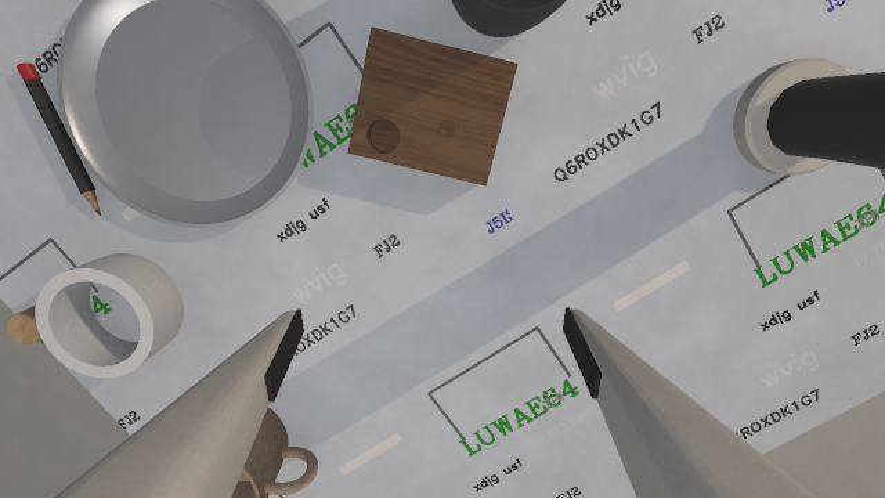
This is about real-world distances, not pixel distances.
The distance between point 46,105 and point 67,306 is 16.9 centimeters.
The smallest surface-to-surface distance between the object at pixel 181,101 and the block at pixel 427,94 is 3.4 centimeters.
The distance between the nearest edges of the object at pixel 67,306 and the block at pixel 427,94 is 20.7 centimeters.
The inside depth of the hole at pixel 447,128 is 0.4 centimeters.
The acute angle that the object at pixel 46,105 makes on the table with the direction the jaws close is 72 degrees.
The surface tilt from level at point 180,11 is 0 degrees.
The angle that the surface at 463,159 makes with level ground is 0 degrees.
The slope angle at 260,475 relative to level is 89 degrees.
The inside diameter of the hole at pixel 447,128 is 1.3 centimeters.
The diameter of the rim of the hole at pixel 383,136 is 2.6 centimeters.
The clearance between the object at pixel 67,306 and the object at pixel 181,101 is 4.5 centimeters.
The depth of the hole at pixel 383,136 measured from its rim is 1.8 centimeters.
